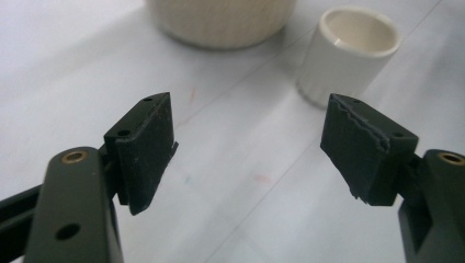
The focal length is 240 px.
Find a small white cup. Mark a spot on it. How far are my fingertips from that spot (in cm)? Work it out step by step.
Where the fingertips would meet: pixel (243, 121), depth ≈ 10.8 cm
Small white cup: pixel (355, 39), depth ≈ 21.8 cm
Ahead = object depth - fingertip depth = 21.8 - 10.8 = 11.0 cm
Right of the fingertips ≈ 10.9 cm
Down from the fingertips ≈ -8.0 cm
Straight-line distance = √(ahead² + right² + down²) = √(11.0² + 10.9² + (-8.0)²) = 17.4 cm
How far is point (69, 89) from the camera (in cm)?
21.8
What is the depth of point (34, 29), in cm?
26.0
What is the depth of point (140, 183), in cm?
8.0
